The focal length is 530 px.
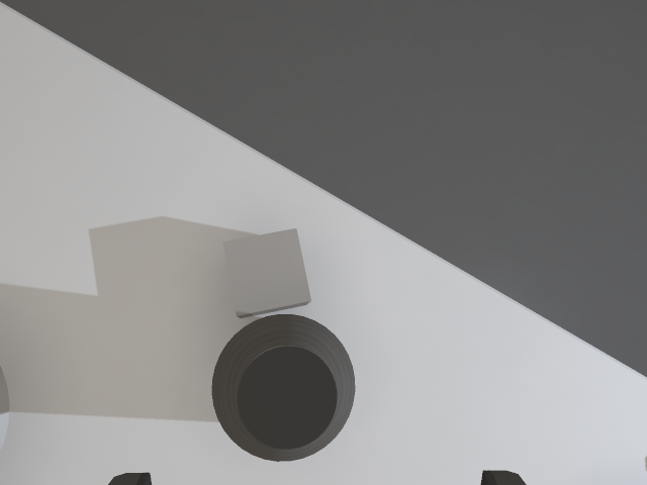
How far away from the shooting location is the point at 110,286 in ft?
0.889

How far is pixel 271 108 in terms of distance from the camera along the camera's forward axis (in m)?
1.130

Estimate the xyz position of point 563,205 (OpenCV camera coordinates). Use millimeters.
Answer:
(524, -81, 1158)

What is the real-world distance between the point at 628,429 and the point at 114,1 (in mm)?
1217

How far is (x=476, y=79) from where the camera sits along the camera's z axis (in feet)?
3.905

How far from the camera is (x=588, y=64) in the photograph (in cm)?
122.6

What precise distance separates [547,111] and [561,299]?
0.422m

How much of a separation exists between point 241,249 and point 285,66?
984 mm

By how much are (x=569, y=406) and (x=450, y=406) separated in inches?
2.58

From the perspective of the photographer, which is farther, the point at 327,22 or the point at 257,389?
the point at 327,22

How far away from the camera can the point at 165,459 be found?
0.851 ft

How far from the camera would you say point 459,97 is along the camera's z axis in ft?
3.866

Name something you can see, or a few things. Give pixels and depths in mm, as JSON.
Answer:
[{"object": "bottle", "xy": [283, 387], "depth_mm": 159}, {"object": "block", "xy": [267, 273], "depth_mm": 245}]

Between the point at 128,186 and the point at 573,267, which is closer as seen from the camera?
the point at 128,186

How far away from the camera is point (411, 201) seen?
1125 mm

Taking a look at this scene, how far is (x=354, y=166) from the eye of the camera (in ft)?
3.694

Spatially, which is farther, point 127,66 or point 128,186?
point 127,66

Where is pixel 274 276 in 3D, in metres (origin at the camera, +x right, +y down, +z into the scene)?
(-0.023, 0.016, 0.245)
